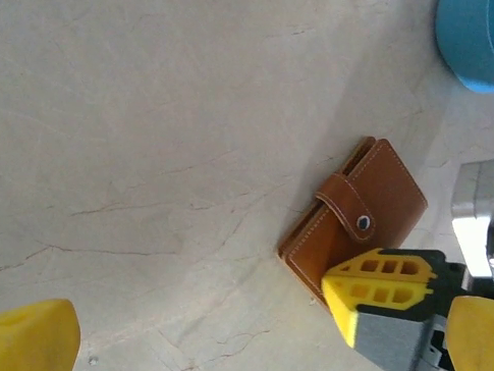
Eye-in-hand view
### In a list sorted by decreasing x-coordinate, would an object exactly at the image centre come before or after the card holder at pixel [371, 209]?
after

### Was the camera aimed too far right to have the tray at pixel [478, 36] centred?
no

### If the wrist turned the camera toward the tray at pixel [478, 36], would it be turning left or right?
right

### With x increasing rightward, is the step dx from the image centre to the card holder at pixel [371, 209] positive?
yes

